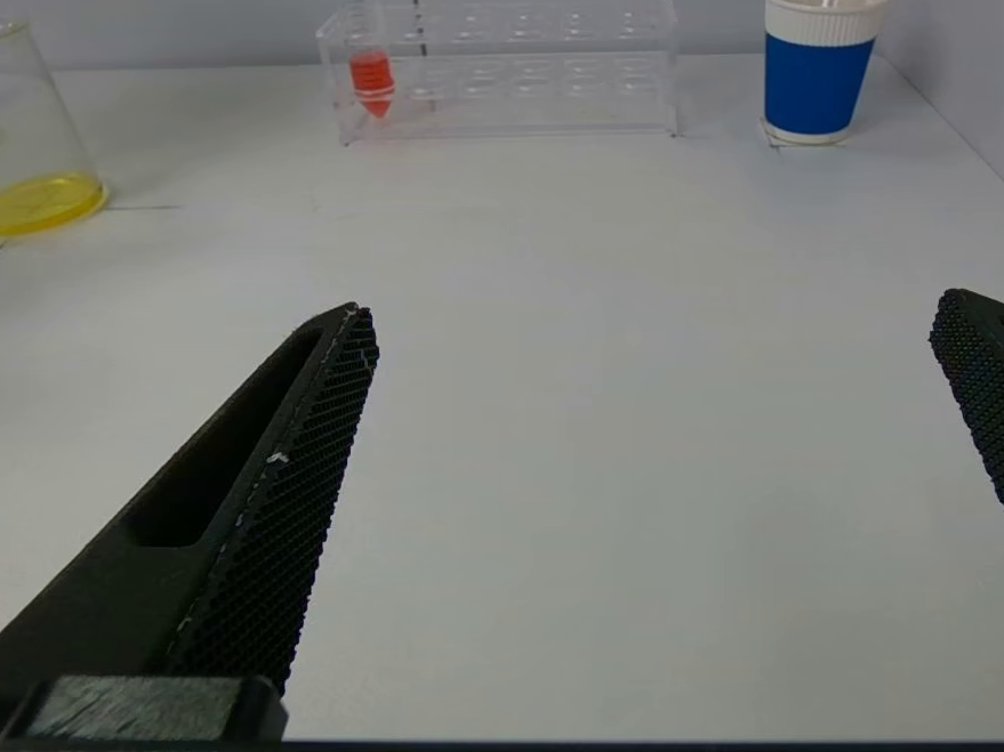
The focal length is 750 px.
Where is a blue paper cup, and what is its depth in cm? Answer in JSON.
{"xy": [817, 37], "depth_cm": 45.0}
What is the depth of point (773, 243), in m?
0.407
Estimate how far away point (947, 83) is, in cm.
52.5
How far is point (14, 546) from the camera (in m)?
0.260
